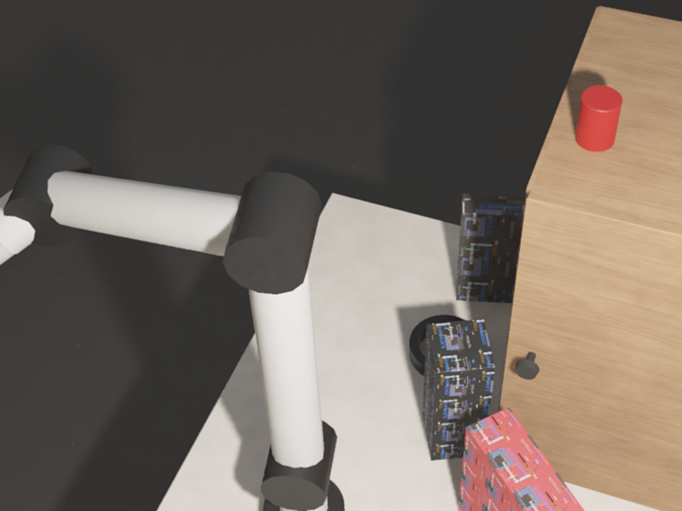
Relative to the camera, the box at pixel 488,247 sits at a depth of 1.63 m.
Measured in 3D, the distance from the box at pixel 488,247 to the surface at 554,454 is 0.31 m.
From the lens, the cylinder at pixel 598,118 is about 1.18 m away.
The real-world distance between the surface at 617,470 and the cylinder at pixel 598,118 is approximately 0.49 m.
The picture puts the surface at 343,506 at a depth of 1.46 m.
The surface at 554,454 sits 1.47 m from the camera.
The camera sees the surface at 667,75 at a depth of 1.29 m.
